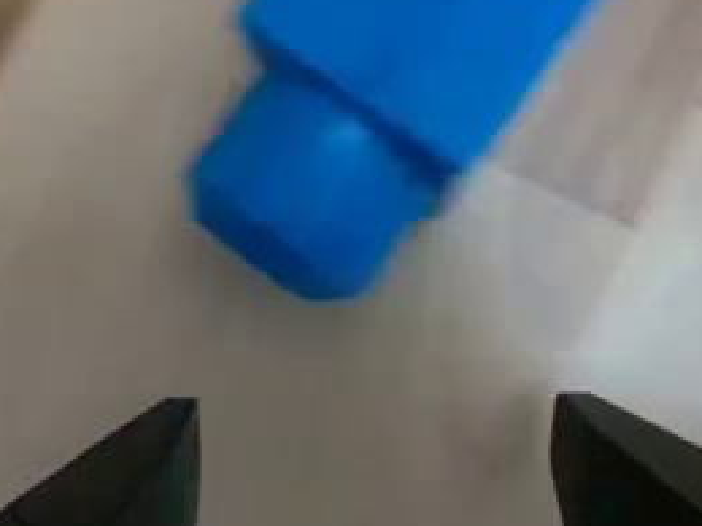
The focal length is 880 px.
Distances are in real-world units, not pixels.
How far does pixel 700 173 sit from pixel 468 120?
0.045 m

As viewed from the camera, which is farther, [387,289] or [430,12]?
[387,289]

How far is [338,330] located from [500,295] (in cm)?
2.3

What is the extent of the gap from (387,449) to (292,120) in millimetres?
48

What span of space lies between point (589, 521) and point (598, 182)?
5.0 cm

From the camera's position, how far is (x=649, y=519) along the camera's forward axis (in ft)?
0.272

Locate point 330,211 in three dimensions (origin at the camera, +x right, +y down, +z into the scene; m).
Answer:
(-0.003, -0.006, 0.101)

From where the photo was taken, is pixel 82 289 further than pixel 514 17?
Yes

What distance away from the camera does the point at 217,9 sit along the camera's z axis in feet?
0.424

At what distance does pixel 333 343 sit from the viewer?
0.123 metres

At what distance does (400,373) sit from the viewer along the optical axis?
0.402ft

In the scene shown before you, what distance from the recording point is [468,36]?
0.098m

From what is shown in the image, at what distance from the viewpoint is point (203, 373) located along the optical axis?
0.404 ft

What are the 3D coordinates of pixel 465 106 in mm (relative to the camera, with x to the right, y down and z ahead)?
(12, -17, 98)

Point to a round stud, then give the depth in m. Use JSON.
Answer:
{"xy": [311, 190], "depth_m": 0.100}

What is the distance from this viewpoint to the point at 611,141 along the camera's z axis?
126mm

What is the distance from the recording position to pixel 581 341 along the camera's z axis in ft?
0.402
